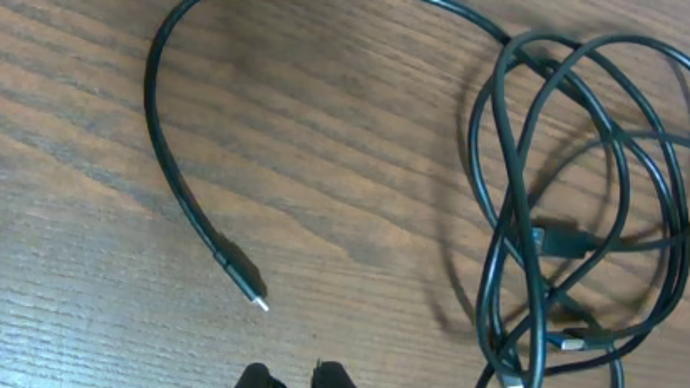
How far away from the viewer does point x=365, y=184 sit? About 25 centimetres
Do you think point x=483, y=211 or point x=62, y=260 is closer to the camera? Point x=62, y=260
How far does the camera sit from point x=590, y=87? About 30 centimetres
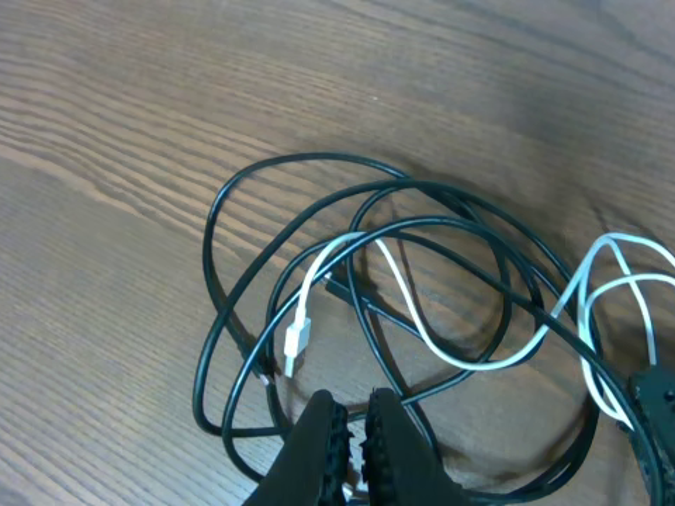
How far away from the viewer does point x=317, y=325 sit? About 28 centimetres
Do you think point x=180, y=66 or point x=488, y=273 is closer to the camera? Point x=488, y=273
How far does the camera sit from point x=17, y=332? About 32 centimetres
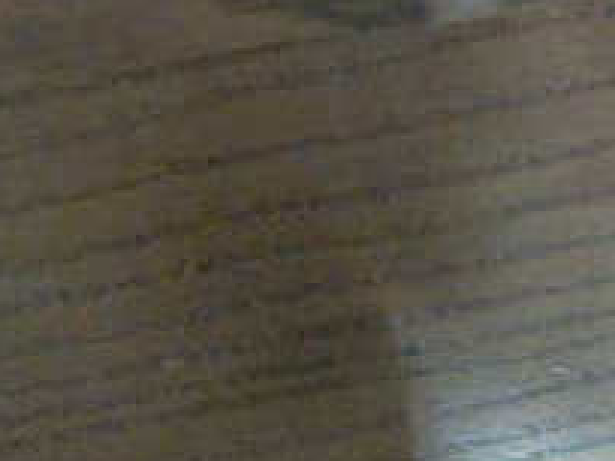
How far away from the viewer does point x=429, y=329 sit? About 11 centimetres
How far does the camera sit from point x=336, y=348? About 11 centimetres
